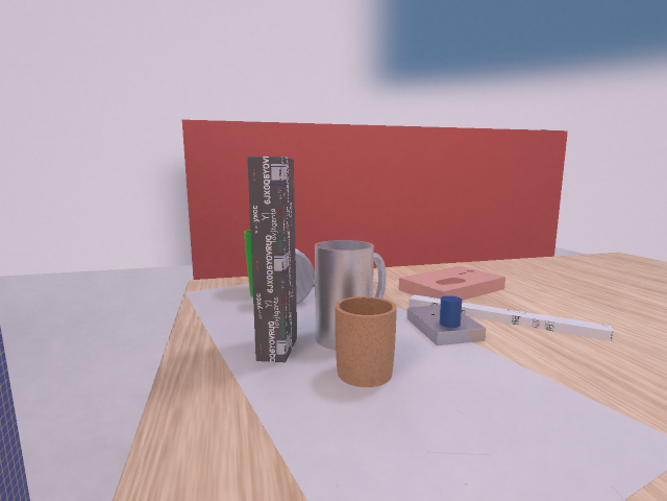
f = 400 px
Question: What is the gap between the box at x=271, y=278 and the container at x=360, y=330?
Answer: 52 millimeters

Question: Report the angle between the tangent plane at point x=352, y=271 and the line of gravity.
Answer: 0 deg

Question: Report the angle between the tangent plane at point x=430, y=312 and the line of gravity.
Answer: 90 deg

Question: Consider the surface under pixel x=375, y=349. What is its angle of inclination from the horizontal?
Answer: 88 deg

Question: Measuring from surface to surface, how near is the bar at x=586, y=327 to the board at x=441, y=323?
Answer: 9 millimeters

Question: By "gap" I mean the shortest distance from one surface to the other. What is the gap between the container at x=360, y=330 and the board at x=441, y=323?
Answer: 77 millimeters

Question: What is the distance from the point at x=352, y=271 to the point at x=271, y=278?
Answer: 85 millimeters

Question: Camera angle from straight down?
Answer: 79 deg

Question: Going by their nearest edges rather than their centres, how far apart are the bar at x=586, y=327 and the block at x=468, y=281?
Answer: 7 millimeters

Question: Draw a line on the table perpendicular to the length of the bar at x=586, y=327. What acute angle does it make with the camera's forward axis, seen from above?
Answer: 30 deg

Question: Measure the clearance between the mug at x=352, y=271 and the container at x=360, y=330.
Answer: 23 millimeters

